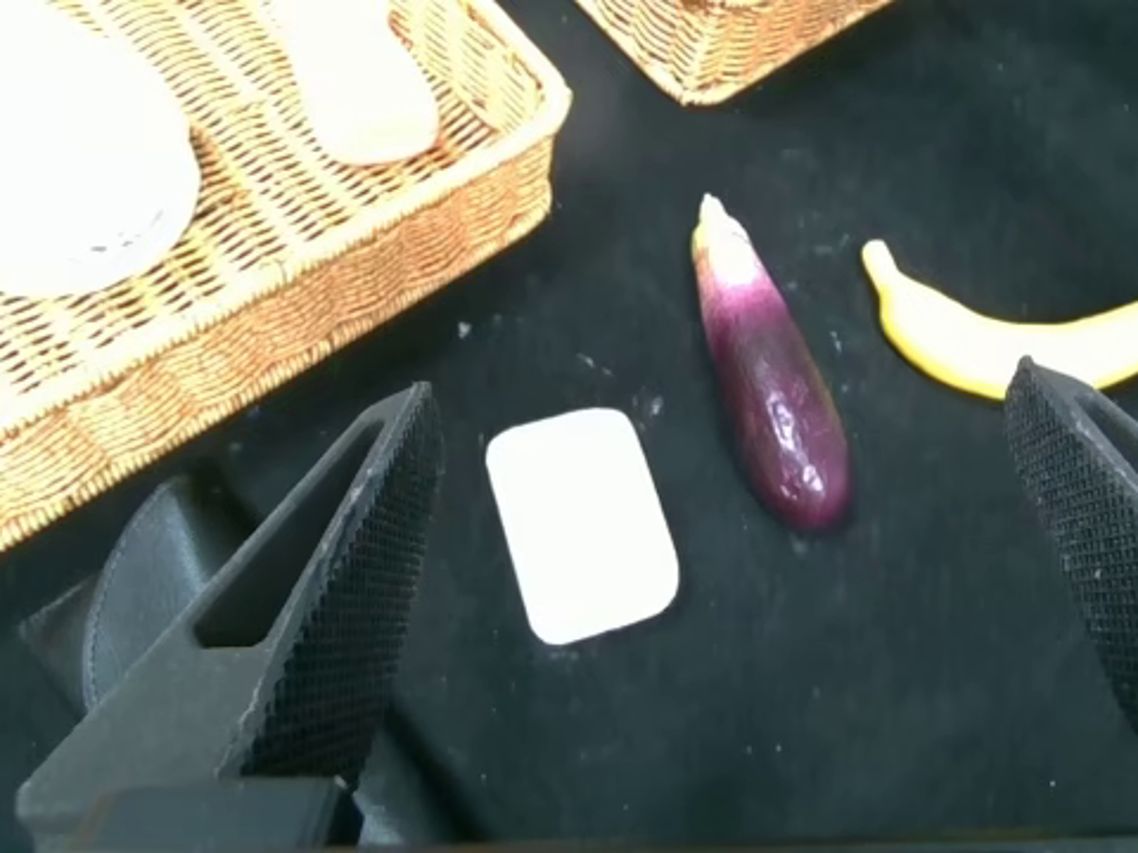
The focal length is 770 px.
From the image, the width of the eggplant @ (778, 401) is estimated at 4cm.
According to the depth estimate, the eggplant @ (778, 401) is 32cm from the camera.
